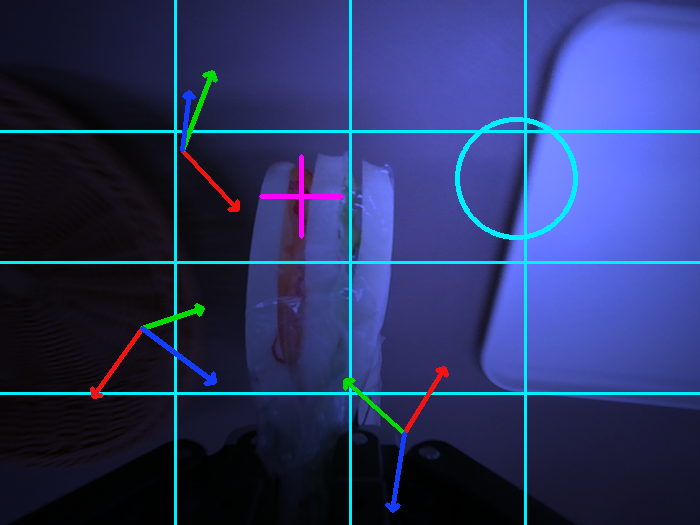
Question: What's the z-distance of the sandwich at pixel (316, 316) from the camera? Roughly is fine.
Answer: approx. 13 cm

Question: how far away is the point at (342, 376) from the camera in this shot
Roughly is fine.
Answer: approx. 13 cm

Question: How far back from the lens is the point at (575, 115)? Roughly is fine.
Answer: approx. 26 cm

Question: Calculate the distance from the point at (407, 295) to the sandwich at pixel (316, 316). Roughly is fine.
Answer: approx. 19 cm

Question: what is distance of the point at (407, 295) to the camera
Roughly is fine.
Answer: approx. 32 cm

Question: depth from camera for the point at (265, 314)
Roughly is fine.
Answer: approx. 14 cm

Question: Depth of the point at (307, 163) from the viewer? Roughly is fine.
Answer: approx. 28 cm

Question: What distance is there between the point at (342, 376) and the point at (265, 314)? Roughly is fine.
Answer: approx. 3 cm

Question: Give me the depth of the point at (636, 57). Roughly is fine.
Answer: approx. 25 cm

